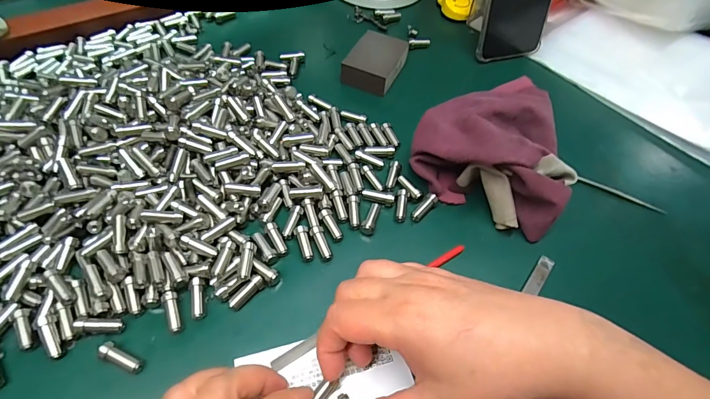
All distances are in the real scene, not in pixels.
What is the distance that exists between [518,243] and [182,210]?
0.259 metres

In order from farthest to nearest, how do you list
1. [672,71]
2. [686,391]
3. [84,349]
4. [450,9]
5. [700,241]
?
1. [450,9]
2. [672,71]
3. [700,241]
4. [84,349]
5. [686,391]

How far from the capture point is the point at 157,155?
0.301 m

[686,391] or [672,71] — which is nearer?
[686,391]

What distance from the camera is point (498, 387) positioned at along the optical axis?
0.176 meters

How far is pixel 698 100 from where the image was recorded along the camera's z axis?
1.195 feet

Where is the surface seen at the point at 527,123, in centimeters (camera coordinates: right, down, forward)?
(14.8, -6.6, 32.7)

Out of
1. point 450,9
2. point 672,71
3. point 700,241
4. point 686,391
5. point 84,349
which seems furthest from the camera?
point 450,9

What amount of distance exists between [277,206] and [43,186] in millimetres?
180

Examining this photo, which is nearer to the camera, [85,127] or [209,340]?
[209,340]

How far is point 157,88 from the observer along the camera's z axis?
0.326 m

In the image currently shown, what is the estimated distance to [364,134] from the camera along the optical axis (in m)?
0.349

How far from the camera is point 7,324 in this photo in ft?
0.800

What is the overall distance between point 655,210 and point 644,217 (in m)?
0.013

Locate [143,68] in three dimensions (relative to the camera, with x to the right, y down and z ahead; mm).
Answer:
(-196, -121, 351)

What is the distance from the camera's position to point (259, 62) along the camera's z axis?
40.1cm

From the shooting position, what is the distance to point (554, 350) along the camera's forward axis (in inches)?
6.86

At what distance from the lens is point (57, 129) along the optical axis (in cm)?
31.1

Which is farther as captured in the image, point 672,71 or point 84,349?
point 672,71

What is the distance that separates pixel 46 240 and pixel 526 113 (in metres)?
0.385

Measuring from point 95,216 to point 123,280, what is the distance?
0.053 m

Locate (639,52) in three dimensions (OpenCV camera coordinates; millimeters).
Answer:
(303, -156, 404)

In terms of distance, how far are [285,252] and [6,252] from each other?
19.4 cm
